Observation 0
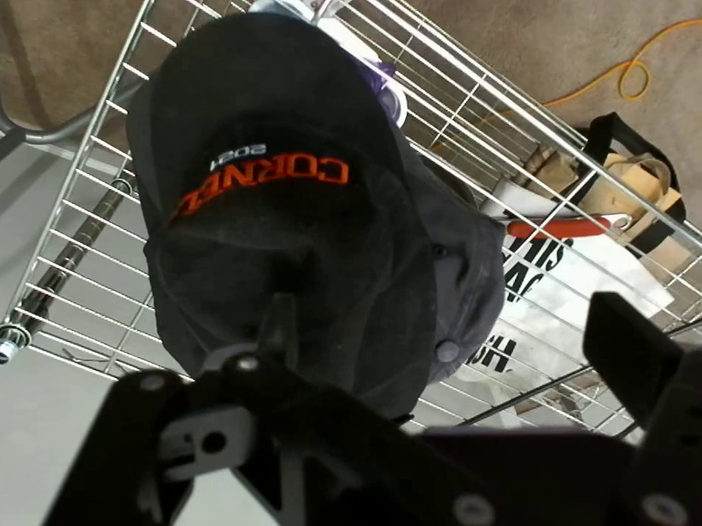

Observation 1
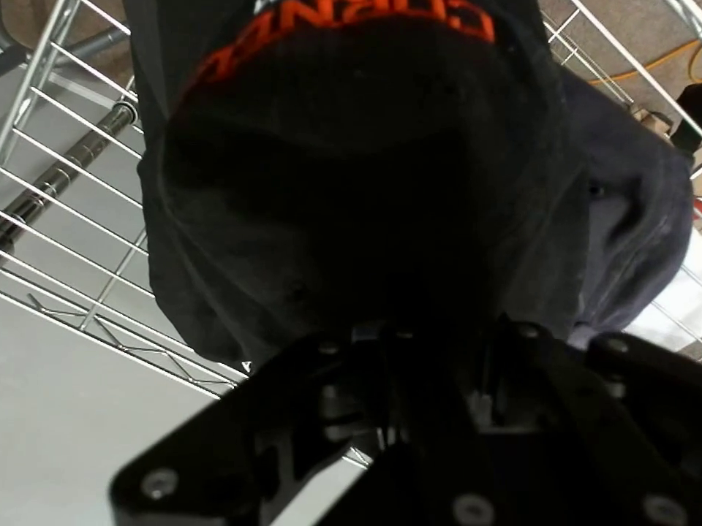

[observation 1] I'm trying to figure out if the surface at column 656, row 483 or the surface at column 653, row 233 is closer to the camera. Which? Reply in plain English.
Of the surface at column 656, row 483 and the surface at column 653, row 233, the shallower in depth is the surface at column 656, row 483.
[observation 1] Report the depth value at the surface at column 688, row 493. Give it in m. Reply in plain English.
In camera coordinates, the surface at column 688, row 493 has a depth of 0.072 m.
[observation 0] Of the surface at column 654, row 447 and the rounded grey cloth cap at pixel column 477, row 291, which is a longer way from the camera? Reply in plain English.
Between the surface at column 654, row 447 and the rounded grey cloth cap at pixel column 477, row 291, the one lying at greater depth is the rounded grey cloth cap at pixel column 477, row 291.
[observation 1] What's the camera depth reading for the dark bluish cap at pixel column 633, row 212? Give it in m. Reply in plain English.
The dark bluish cap at pixel column 633, row 212 lies at roughly 0.202 m from the camera.
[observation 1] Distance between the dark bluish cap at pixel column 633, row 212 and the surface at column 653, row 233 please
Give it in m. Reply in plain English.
The direct distance between the dark bluish cap at pixel column 633, row 212 and the surface at column 653, row 233 works out to 0.011 m.
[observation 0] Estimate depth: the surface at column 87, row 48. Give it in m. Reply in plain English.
The estimated depth of the surface at column 87, row 48 from the camera is 1.266 m.
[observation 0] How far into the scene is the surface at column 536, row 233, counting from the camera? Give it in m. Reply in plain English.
The estimated depth of the surface at column 536, row 233 from the camera is 0.758 m.
